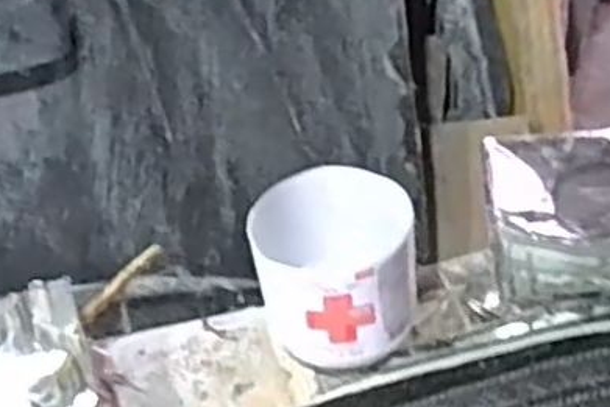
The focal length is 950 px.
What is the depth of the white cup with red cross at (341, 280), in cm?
92.5
